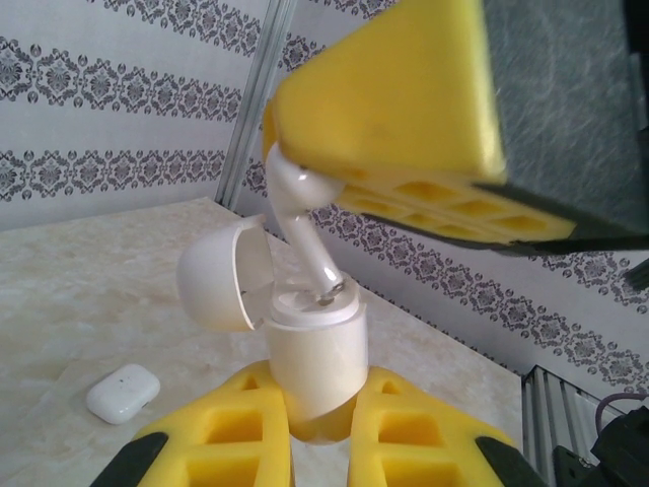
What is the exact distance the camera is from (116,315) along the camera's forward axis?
462 mm

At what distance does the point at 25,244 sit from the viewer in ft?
1.693

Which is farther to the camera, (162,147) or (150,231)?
(162,147)

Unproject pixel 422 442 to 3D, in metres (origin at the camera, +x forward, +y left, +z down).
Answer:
(0.070, -0.018, 0.035)

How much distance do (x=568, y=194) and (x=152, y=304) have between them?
1.674ft

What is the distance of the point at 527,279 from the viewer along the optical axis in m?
0.700

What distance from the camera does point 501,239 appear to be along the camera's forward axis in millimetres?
96

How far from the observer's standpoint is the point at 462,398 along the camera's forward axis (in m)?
0.559

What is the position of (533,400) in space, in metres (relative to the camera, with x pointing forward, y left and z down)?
(0.632, -0.346, 0.245)

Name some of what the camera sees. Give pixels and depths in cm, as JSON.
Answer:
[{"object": "beige marbled worktop", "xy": [90, 295], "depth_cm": 47.5}, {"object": "glossy white short-stemmed plastic earbud", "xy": [301, 218], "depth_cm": 8.0}, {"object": "white rounded plastic charging case", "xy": [316, 350], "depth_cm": 7.4}]

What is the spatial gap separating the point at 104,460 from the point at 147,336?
0.153 meters

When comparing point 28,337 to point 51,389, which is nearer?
point 51,389

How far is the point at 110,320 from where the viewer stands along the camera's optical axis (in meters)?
0.452

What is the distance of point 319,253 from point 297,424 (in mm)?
34

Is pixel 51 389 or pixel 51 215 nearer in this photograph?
pixel 51 389

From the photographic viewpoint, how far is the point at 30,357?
1.224 feet

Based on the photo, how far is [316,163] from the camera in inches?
2.82

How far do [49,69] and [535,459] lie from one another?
79.0cm
